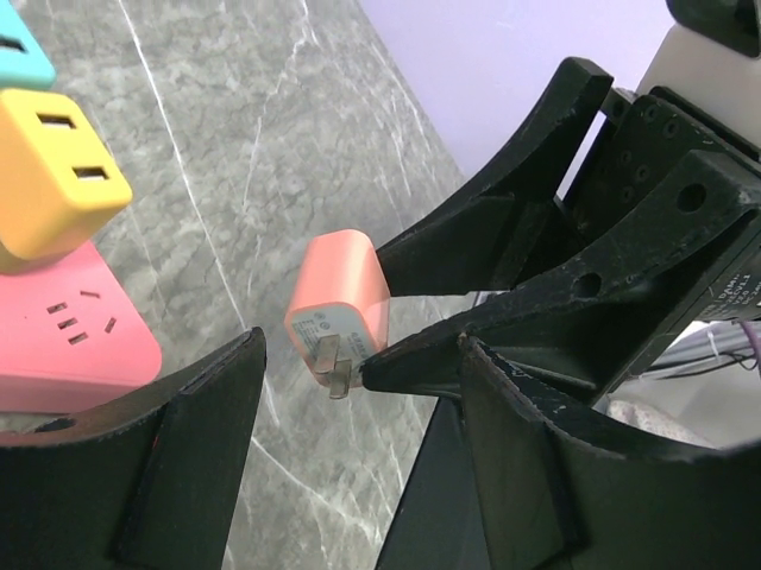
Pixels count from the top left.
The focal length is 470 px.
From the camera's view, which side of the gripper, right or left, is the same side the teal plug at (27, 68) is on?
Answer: left
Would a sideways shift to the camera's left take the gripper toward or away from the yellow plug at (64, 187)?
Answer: toward
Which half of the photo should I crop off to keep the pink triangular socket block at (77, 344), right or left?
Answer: right
